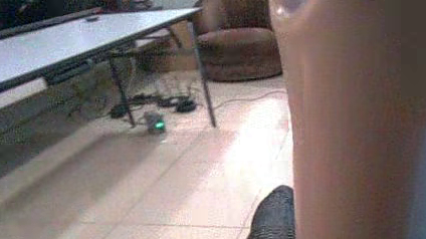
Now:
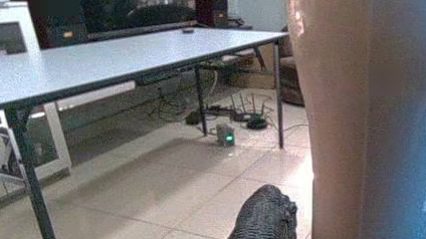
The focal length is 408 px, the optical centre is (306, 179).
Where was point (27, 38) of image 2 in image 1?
out of view
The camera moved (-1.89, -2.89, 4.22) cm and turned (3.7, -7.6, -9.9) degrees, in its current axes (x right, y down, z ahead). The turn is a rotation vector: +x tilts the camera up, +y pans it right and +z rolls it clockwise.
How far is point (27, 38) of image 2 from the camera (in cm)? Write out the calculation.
Match in image 1: out of view, so can't triangulate
Depth by eye ≈ 151.6 cm
